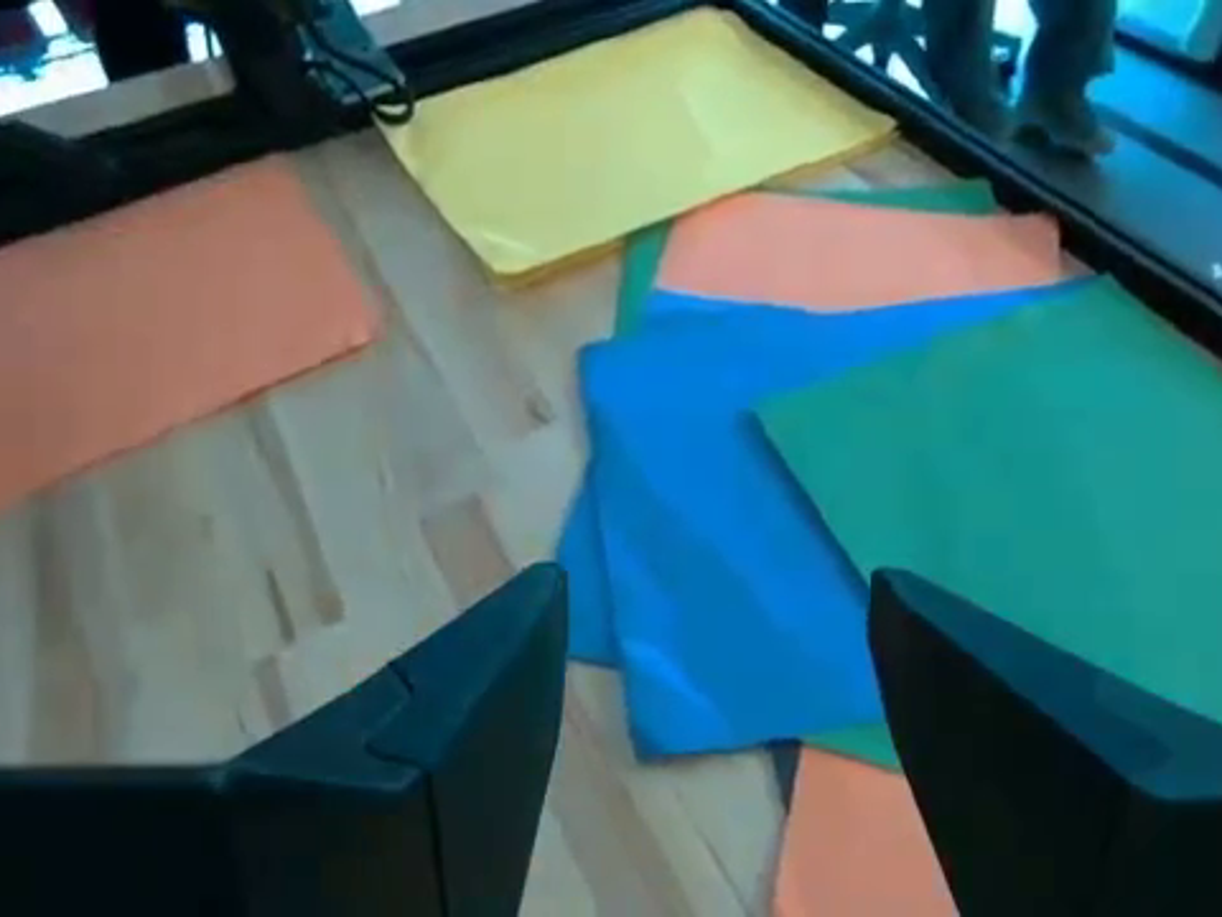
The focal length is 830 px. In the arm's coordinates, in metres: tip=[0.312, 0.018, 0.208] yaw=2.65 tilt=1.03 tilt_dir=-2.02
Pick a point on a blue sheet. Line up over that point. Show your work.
Blue sheet: at (711, 564)
Spot straight below the gripper: (719, 908)
Error right in the picture ≈ 0.003 m
Error up in the picture ≈ 0.136 m
Picture right, in the arm's axes = (cos(yaw), sin(yaw)) = (cos(2.65), sin(2.65)) = (-0.882, 0.472)
Picture up, in the arm's axes = (-sin(yaw), cos(yaw)) = (-0.472, -0.882)
Move = error right × picture right + error up × picture up = 0.003 × (-0.882, 0.472) + 0.136 × (-0.472, -0.882) = (-0.067, -0.119) m
New position = tip + move = (0.312, 0.018) + (-0.067, -0.119) = (0.245, -0.101) m
Length of the move = √((-0.067)² + (-0.119)²) = 0.137 m
Lined up already (within 0.02 m)? 0.137 ≥ 0.02, so no
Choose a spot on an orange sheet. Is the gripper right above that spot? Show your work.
Orange sheet: at (831, 255)
Spot straight below the gripper: (719, 908)
Error right in the picture ≈ 0.085 m
Error up in the picture ≈ 0.350 m
Picture right, in the arm's axes = (cos(yaw), sin(yaw)) = (cos(2.65), sin(2.65)) = (-0.882, 0.472)
Picture up, in the arm's axes = (-sin(yaw), cos(yaw)) = (-0.472, -0.882)
Move = error right × picture right + error up × picture up = 0.085 × (-0.882, 0.472) + 0.350 × (-0.472, -0.882) = (-0.240, -0.269) m
New position = tip + move = (0.312, 0.018) + (-0.240, -0.269) = (0.072, -0.251) m
Length of the move = √((-0.240)² + (-0.269)²) = 0.361 m
Lined up (within 0.02 m)? 0.361 ≥ 0.02, so no
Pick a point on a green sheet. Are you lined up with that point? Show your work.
Green sheet: at (1039, 462)
Spot straight below the gripper: (719, 908)
Error right in the picture ≈ 0.161 m
Error up in the picture ≈ 0.187 m
Picture right, in the arm's axes = (cos(yaw), sin(yaw)) = (cos(2.65), sin(2.65)) = (-0.882, 0.472)
Picture up, in the arm's axes = (-sin(yaw), cos(yaw)) = (-0.472, -0.882)
Move = error right × picture right + error up × picture up = 0.161 × (-0.882, 0.472) + 0.187 × (-0.472, -0.882) = (-0.230, -0.089) m
New position = tip + move = (0.312, 0.018) + (-0.230, -0.089) = (0.082, -0.071) m
Length of the move = √((-0.230)² + (-0.089)²) = 0.247 m
Lined up (within 0.02 m)? 0.247 ≥ 0.02, so no
